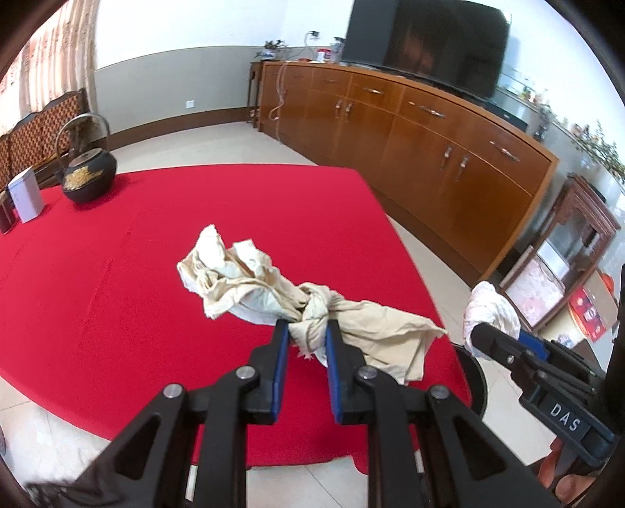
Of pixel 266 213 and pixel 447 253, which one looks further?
pixel 447 253

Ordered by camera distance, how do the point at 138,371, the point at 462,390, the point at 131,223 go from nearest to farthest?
the point at 138,371
the point at 462,390
the point at 131,223

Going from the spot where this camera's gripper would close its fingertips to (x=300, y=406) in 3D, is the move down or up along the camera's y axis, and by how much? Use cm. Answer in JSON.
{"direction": "down", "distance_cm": 8.5}

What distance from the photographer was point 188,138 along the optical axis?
1925 mm

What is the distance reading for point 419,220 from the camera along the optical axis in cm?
112.2

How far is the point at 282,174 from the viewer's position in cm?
46.6

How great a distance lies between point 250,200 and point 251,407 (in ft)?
1.187

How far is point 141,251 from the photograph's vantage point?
0.904 ft

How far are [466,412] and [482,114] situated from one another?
1109 mm

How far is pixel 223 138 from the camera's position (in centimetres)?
195.4

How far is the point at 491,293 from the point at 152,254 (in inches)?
14.72

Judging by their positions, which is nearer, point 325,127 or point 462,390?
point 462,390

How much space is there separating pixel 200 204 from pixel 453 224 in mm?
1068

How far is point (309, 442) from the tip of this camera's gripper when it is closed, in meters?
0.115

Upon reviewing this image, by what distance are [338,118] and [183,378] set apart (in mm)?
1551

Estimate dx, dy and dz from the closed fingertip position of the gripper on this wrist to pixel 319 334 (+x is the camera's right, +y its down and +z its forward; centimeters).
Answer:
(0.7, -0.2, -2.1)

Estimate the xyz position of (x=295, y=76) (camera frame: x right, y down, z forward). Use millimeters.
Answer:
(-78, -1461, 1415)

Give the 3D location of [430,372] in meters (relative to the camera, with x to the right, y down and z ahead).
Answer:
(0.132, 0.113, 0.209)

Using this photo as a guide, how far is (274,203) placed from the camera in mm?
384

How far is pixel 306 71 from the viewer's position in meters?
1.300

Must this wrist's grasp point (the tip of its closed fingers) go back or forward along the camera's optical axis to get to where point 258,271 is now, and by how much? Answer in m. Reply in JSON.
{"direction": "back", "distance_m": 0.022}

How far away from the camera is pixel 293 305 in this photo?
116 mm

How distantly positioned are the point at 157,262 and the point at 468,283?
1.239 metres

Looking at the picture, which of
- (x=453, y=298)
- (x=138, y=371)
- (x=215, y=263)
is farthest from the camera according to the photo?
(x=453, y=298)

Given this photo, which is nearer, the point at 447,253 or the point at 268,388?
the point at 268,388

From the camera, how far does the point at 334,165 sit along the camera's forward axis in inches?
59.09

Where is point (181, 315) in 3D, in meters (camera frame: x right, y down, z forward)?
(-0.130, 0.052, 0.224)
